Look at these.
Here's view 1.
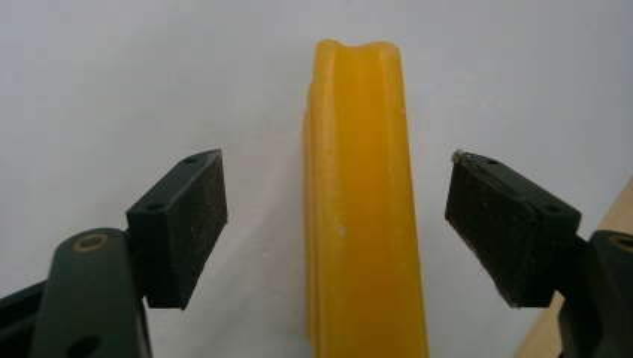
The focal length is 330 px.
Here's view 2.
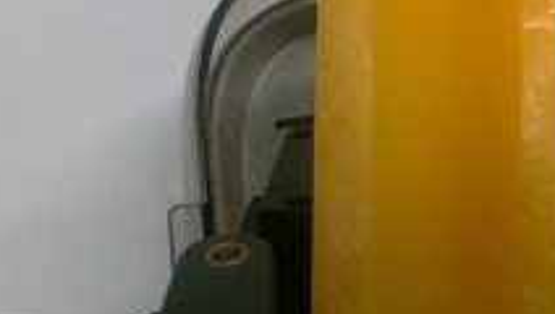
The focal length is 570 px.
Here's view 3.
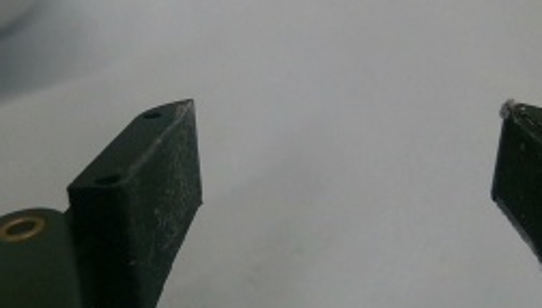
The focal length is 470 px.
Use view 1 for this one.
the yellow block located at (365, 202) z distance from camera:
96 mm
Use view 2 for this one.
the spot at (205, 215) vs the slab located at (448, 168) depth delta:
62 mm
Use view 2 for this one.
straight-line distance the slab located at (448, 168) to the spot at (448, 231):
8 mm
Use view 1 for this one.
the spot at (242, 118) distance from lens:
169 mm
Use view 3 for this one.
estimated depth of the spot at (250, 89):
197 mm
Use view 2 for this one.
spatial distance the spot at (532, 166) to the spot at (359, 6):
31 mm
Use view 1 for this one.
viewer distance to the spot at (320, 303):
94 mm
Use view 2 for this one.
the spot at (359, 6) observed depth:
75 mm
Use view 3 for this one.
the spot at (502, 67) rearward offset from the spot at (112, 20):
36 mm
